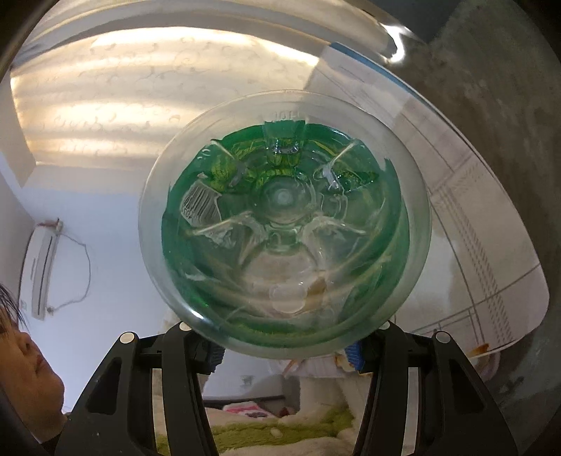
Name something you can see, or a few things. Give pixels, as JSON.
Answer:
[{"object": "green label", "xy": [284, 225]}]

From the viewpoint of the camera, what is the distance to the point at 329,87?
0.274m

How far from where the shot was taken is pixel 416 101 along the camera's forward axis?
0.461ft

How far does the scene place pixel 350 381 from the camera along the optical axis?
0.181 metres

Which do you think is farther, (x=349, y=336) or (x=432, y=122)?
(x=432, y=122)

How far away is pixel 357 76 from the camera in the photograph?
0.215m

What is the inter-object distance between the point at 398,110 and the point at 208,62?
3.108 feet

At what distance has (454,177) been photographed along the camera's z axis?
0.115 metres

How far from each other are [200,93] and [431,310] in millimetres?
1088

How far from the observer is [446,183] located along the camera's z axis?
0.398 ft

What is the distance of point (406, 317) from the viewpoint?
0.141 m

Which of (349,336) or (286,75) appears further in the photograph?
(286,75)

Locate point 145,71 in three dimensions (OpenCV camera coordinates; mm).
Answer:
(-654, -737, 626)

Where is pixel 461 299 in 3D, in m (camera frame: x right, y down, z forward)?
(0.114, 0.045, 0.101)

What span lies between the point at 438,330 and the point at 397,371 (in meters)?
0.098

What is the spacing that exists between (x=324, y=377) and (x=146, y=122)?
1.198 m

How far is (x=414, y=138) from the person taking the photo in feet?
0.484
